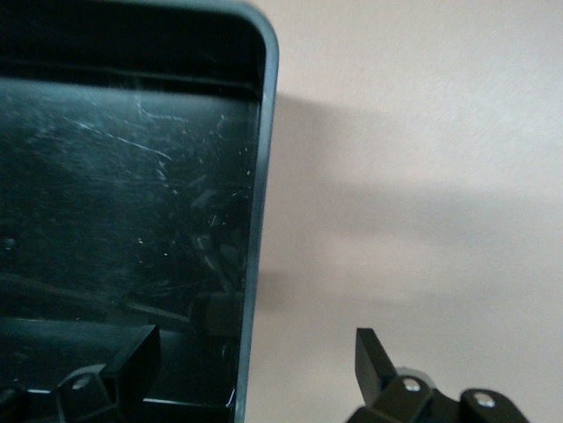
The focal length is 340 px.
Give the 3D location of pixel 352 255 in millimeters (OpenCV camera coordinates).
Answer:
(44, 27, 219)

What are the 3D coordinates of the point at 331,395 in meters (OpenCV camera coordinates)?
(0.034, 0.131, 0.244)

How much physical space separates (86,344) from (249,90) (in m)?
0.200

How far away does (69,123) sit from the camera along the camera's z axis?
197mm

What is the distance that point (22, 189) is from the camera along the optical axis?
205 mm

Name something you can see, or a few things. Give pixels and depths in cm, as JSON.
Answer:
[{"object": "box wall", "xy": [253, 248], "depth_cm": 12.1}]

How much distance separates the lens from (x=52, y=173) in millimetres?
203

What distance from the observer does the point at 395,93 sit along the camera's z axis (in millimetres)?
197

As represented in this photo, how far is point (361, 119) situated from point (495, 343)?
0.597 feet

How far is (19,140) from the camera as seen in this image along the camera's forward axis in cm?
19.8

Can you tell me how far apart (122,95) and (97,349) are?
0.554 ft

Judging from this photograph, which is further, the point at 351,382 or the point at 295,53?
the point at 351,382

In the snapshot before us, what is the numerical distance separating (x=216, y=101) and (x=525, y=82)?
17.9 cm

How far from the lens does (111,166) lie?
0.203m

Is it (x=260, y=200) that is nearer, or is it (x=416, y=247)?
(x=260, y=200)

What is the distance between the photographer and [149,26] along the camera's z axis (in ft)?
0.391

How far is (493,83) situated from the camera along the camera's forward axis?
0.196 m

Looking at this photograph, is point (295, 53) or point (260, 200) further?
point (295, 53)
